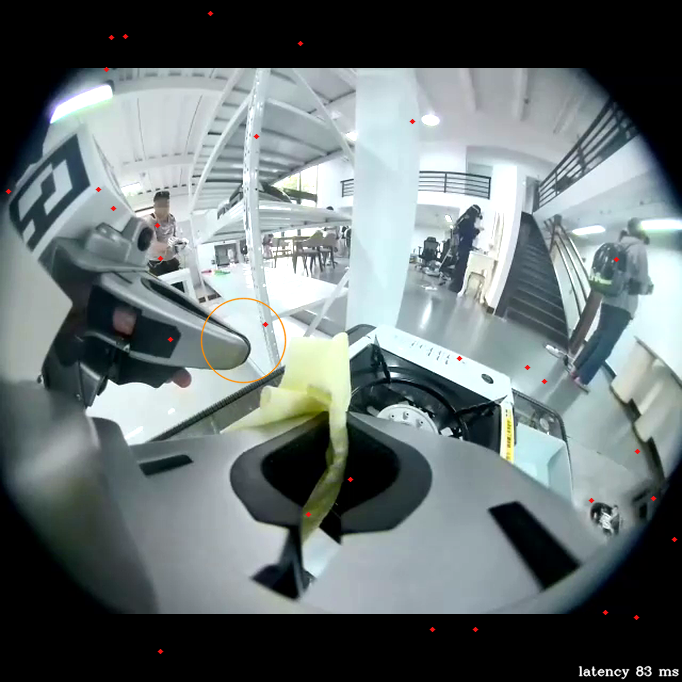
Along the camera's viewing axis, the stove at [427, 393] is 0.175 m out.
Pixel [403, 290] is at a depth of 0.849 m.
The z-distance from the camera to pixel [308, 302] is 0.761 m.
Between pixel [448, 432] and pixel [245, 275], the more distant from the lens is pixel [245, 275].
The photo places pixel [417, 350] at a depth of 0.248 m.
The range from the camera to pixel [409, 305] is 2.030 m.
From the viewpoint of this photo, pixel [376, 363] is 0.220 m away.
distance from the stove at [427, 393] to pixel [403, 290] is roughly 0.788 m
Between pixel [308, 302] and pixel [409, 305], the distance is 1.692 m.
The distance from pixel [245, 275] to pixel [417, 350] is 1.489 m.
